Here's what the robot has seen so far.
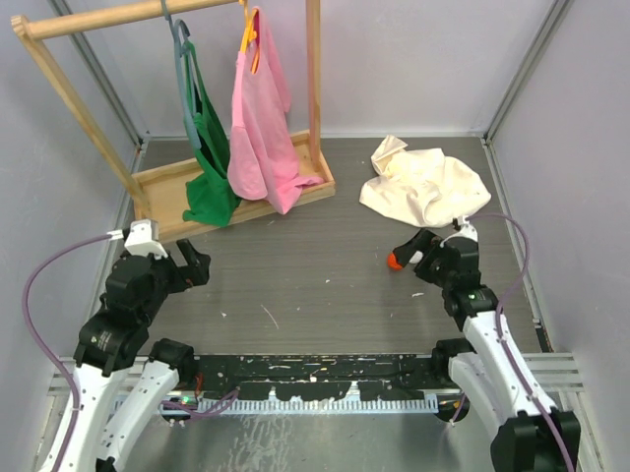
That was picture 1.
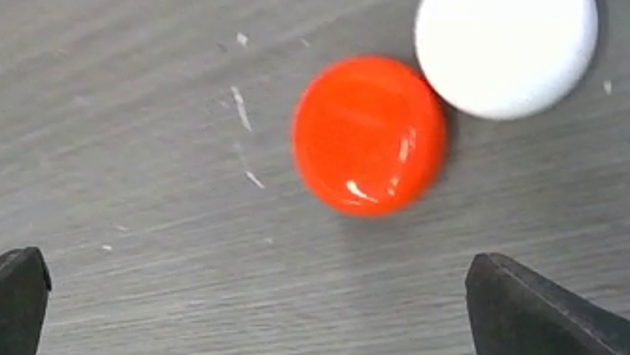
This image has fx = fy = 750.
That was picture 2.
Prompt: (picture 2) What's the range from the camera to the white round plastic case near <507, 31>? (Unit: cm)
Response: About 19.9cm.

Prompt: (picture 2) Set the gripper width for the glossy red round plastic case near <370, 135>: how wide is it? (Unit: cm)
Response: Something like 4.8cm.

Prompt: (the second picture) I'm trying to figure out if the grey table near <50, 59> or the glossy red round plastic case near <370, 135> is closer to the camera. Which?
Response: The glossy red round plastic case is nearer the lens.

